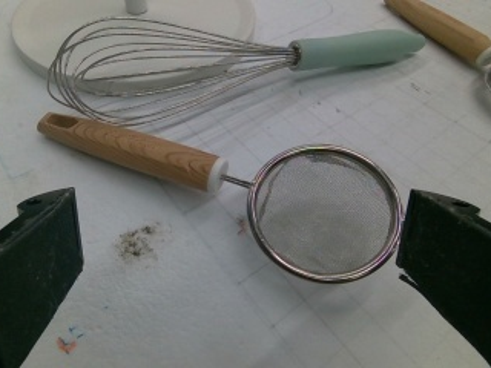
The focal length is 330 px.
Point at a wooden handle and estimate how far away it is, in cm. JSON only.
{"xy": [158, 157], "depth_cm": 17.8}
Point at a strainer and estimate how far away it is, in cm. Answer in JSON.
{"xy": [324, 207], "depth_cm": 18.4}
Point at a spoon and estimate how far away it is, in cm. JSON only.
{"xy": [473, 46], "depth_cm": 26.2}
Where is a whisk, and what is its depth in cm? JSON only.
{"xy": [152, 68], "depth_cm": 24.3}
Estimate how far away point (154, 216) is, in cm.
17.9
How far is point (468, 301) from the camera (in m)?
0.073
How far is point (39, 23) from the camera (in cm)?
27.7
